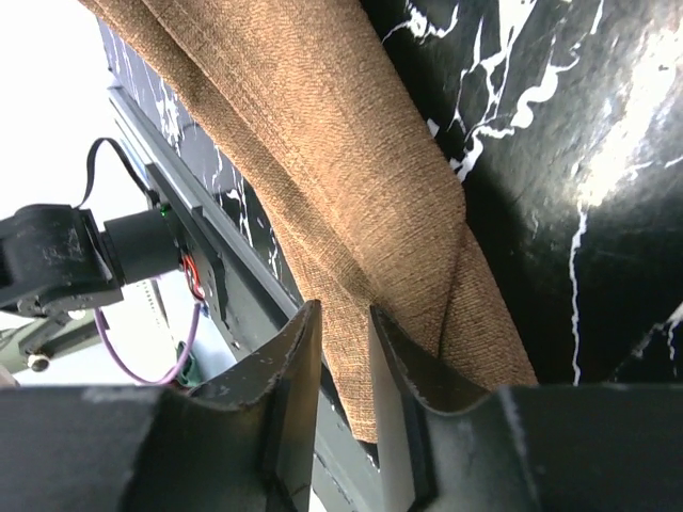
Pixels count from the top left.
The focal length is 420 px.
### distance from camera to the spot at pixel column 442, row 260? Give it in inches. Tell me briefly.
Approximately 4.1in.

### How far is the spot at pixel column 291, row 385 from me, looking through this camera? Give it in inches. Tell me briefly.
It's 3.4in away.

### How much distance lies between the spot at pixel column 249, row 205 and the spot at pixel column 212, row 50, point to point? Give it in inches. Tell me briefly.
About 4.7in, straight-line.

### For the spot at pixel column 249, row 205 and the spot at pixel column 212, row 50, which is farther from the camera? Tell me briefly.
Probably the spot at pixel column 249, row 205.

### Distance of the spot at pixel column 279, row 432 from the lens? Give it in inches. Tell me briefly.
The spot at pixel column 279, row 432 sits about 2.9in away.

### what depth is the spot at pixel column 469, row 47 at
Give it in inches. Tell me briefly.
About 3.7in.

